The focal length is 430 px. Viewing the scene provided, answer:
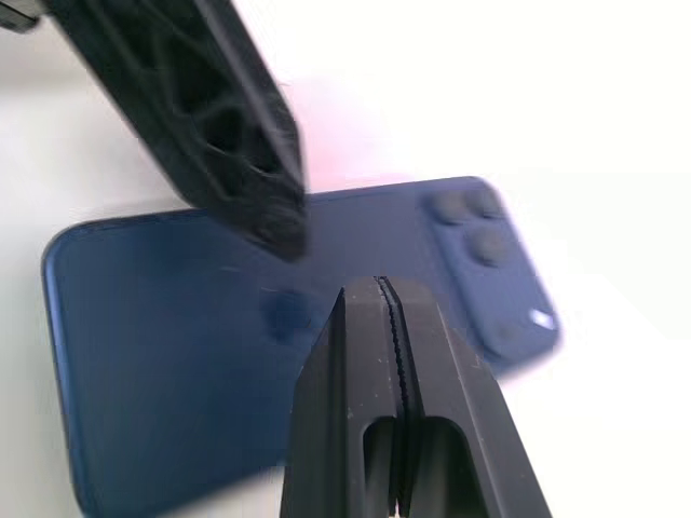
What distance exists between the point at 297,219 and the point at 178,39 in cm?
4.3

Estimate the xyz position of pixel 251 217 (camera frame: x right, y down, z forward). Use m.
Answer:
(-0.019, -0.009, 0.094)

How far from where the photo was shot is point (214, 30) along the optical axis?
71 mm

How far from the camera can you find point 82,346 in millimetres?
92

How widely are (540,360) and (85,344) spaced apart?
0.478ft

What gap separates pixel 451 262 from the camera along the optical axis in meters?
0.148

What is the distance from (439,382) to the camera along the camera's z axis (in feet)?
0.202

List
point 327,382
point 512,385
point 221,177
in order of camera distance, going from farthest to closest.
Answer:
point 512,385 > point 221,177 > point 327,382

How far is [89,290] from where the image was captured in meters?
0.097

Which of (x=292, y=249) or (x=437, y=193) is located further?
(x=437, y=193)

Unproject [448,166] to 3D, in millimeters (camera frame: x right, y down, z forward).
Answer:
(49, -42, 193)

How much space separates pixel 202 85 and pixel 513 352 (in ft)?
0.420

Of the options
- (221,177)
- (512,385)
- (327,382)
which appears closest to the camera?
(327,382)

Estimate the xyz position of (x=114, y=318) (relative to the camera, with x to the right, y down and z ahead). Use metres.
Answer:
(-0.050, 0.014, 0.095)

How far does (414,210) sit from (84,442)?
4.55 inches

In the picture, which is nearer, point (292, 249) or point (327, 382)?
point (327, 382)

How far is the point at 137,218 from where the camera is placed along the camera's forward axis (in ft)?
0.348

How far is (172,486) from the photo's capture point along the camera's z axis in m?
0.089

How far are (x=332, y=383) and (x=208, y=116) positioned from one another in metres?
0.053

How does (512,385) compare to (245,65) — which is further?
(512,385)

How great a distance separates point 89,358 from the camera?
92 mm

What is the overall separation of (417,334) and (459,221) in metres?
0.095

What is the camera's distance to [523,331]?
0.502ft
